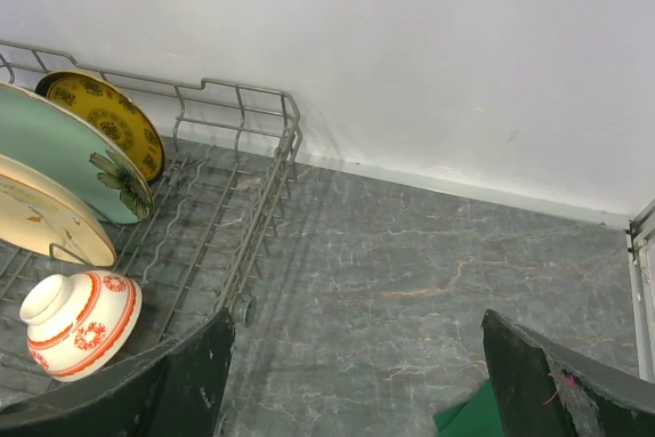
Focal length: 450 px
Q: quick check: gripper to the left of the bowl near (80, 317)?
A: No
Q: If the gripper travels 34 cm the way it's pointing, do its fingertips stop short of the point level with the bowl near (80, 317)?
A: No
